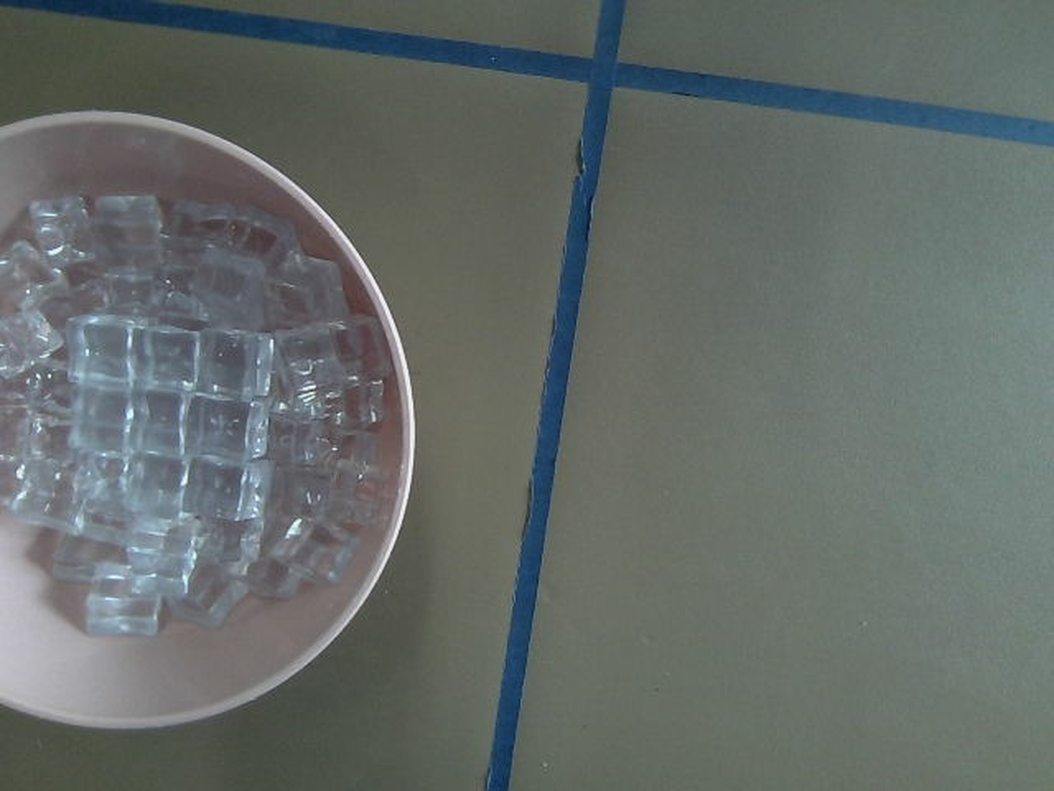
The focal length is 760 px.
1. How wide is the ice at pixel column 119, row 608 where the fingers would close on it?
about 2.8 cm
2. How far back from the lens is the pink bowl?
about 28.1 cm
